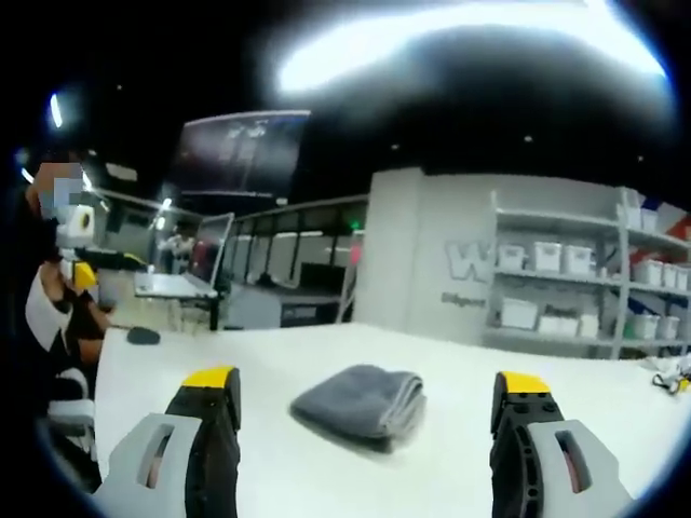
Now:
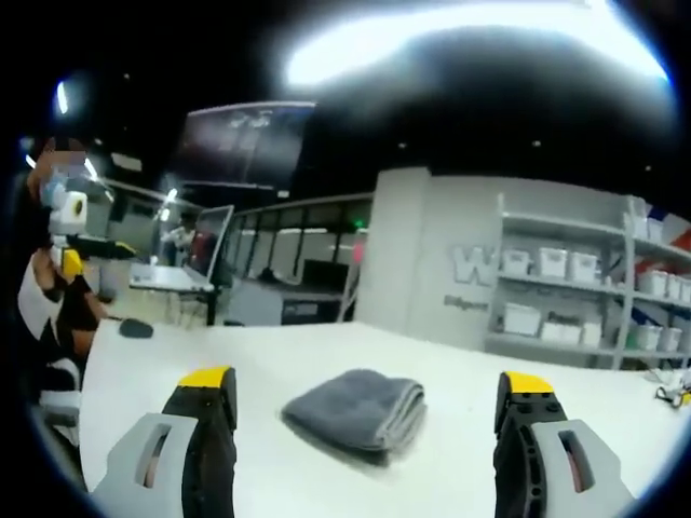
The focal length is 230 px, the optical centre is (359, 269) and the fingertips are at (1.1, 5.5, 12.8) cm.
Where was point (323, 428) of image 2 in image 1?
[330, 420]
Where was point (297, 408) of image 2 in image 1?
[305, 402]
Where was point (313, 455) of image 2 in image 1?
[321, 446]
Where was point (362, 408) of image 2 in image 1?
[366, 399]
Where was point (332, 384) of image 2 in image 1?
[337, 379]
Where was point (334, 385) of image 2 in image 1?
[339, 380]
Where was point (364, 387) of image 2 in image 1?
[367, 381]
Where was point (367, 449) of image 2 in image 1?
[371, 436]
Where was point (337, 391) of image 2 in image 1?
[342, 384]
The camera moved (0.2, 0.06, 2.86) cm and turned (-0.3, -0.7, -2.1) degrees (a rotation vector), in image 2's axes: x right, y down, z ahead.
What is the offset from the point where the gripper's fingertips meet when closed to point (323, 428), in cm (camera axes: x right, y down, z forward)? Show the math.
Match in image 1: (330, 420)
Lens distortion: too large to triangulate
Depth by eye ≈ 23.8 cm
Right of the camera ≈ -4.6 cm
Down from the camera ≈ 20.3 cm
Offset = (right, down, depth) − fingertips = (-4.6, 20.3, 23.8) − (1.1, 5.5, 12.8) = (-5.7, 14.8, 11.0) cm
If I closed now, would that point be between the fingertips? no
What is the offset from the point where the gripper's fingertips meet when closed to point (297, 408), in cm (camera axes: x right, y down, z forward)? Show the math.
Match in image 1: (305, 402)
Lens distortion: too large to triangulate
Depth by eye ≈ 27.5 cm
Right of the camera ≈ -8.8 cm
Down from the camera ≈ 19.8 cm
Offset = (right, down, depth) − fingertips = (-8.8, 19.8, 27.5) − (1.1, 5.5, 12.8) = (-9.9, 14.3, 14.7) cm
If I closed now, would that point be between the fingertips? no
